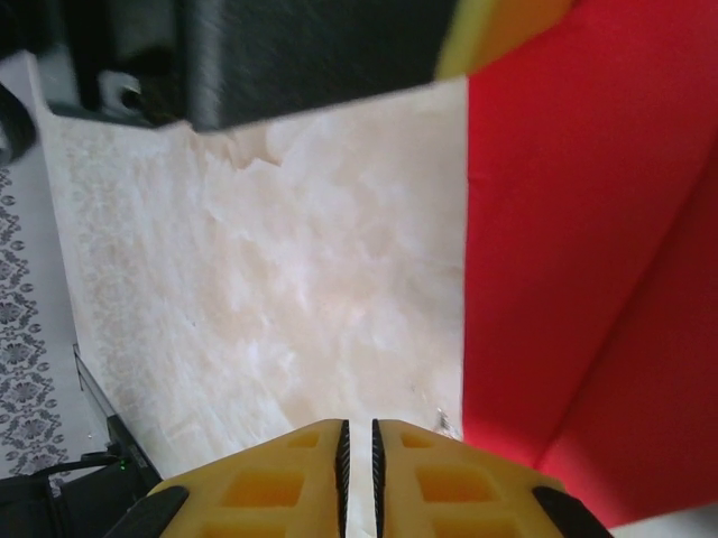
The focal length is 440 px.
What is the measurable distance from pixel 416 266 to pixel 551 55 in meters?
0.058

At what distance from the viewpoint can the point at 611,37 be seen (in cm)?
7.6

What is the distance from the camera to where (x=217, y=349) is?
0.773 ft

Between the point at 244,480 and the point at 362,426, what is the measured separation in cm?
8.7

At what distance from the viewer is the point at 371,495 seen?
0.507ft

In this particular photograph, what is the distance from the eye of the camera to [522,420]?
10.4 cm

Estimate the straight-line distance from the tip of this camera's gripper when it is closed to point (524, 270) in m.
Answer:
0.051

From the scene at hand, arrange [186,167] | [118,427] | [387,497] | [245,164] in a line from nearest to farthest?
[387,497], [245,164], [186,167], [118,427]

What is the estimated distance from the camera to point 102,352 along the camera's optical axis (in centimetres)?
48.2

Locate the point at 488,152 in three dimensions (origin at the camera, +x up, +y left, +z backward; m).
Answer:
(0.027, -0.029, -0.098)

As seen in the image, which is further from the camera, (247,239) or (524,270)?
(247,239)

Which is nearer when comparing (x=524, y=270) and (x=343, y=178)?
(x=524, y=270)

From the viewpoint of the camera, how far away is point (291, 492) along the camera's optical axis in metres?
0.069

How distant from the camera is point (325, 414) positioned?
0.549 feet

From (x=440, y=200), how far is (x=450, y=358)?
42 mm

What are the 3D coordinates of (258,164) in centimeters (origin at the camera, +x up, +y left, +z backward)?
(4.2, 3.9, -17.1)

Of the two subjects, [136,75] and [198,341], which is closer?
[136,75]

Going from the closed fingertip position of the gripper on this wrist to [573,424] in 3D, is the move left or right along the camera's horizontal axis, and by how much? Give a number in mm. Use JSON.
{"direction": "right", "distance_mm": 45}

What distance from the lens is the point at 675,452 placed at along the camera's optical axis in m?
0.080

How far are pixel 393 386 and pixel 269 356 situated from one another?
7.5 centimetres

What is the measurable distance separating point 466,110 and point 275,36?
0.057 metres

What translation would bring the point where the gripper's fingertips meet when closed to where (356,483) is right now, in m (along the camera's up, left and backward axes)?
(-0.041, 0.002, -0.067)

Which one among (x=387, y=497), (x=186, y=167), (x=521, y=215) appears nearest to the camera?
(x=387, y=497)

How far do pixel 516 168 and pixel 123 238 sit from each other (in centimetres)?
32.2

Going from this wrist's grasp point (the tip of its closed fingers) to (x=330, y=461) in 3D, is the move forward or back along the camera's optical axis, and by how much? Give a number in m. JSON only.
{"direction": "back", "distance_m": 0.022}

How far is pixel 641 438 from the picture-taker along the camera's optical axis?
84 mm

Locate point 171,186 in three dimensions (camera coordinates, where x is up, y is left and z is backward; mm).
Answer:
(48, 104, -243)
